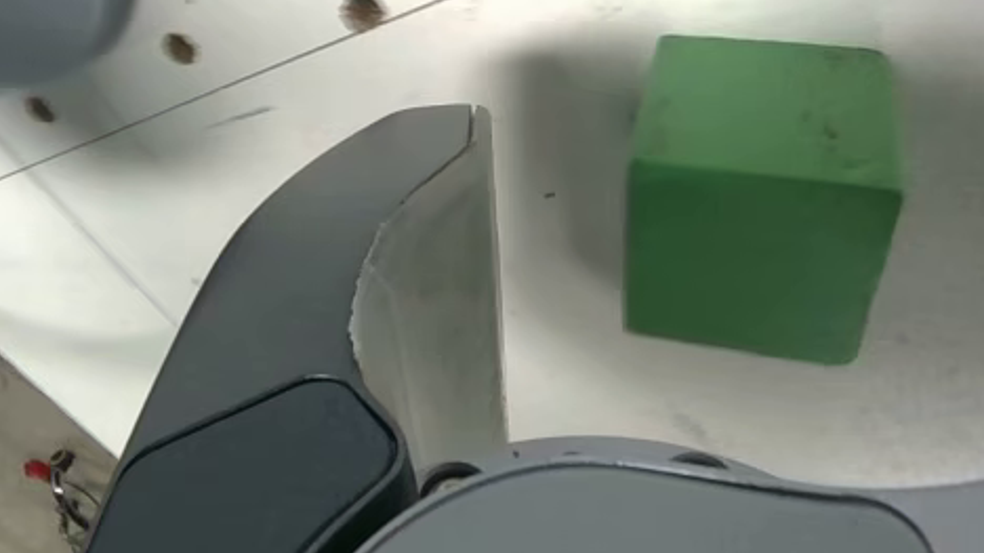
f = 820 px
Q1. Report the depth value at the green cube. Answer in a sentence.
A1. Relative to the camera, the green cube sits at a depth of 0.122 m.

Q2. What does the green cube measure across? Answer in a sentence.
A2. A grasp on the green cube requires a jaw opening of about 0.039 m.

